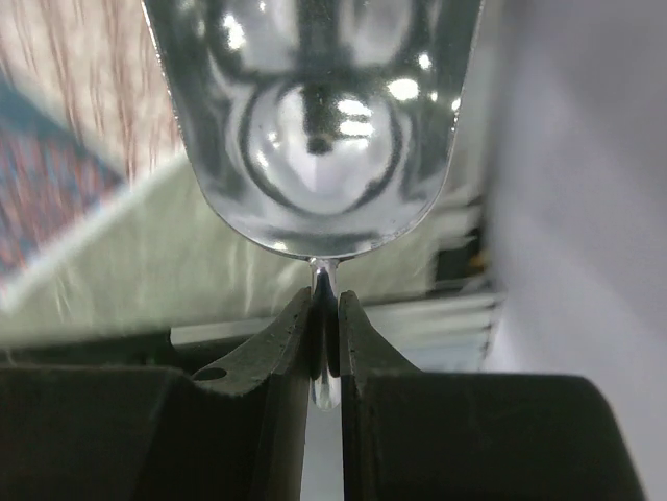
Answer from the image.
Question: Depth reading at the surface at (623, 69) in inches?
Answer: 6.1

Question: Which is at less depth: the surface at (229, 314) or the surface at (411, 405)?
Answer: surface at (411, 405)

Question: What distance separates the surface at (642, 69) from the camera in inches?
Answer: 5.7

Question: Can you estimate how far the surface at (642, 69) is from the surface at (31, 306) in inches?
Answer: 15.4

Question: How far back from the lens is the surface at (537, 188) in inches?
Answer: 9.3

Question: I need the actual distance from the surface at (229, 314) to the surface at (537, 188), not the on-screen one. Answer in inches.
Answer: 9.5

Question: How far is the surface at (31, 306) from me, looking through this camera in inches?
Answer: 12.0

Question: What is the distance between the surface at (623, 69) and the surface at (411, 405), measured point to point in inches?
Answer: 7.0

